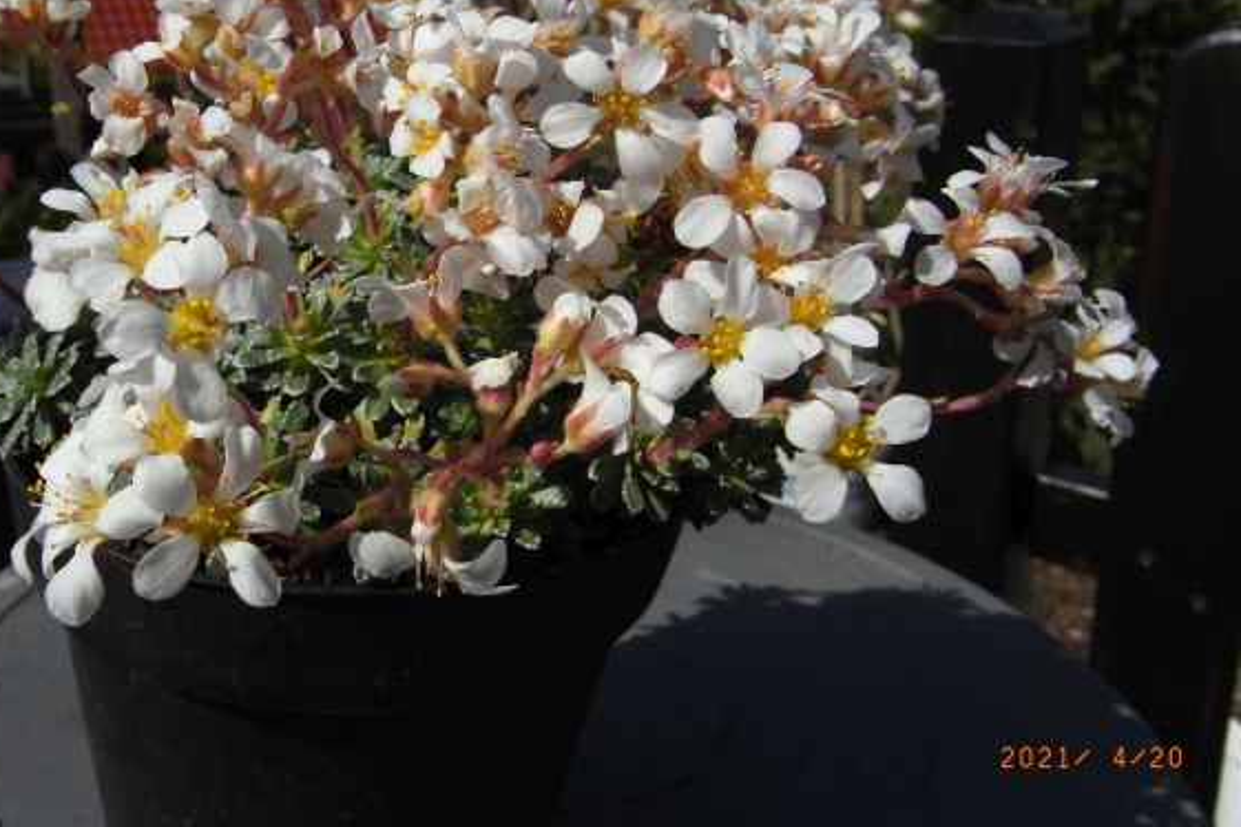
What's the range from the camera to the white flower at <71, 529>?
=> ~32.6 centimeters
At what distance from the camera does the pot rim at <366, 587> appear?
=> ~33.7 centimeters
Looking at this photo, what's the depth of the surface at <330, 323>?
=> ~34.5 centimeters
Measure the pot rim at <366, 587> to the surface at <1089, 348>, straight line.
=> ~13.6 centimeters
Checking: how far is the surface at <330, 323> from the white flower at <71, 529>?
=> ~5.5 centimeters
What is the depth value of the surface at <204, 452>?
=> ~31.8 centimeters
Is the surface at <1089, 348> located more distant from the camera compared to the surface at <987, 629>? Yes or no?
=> no
